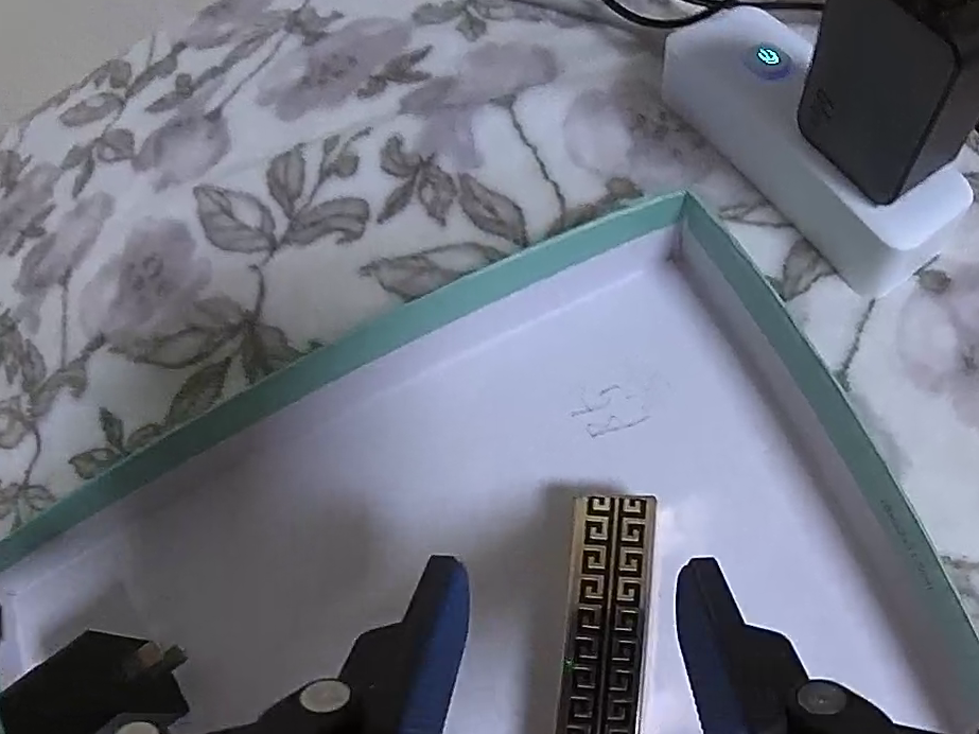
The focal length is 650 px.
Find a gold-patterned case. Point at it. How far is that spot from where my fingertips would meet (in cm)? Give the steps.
Where the fingertips would meet: pixel (570, 581), depth ≈ 12.9 cm
Gold-patterned case: pixel (602, 653), depth ≈ 14.7 cm
Ahead = object depth - fingertip depth = 14.7 - 12.9 = 1.8 cm
Right of the fingertips ≈ 0.8 cm
Down from the fingertips ≈ 2.3 cm
Straight-line distance = √(ahead² + right² + down²) = √(1.8² + 0.8² + 2.3²) = 3.0 cm
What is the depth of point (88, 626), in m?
0.174
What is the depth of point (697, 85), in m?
0.207
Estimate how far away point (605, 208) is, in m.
0.215
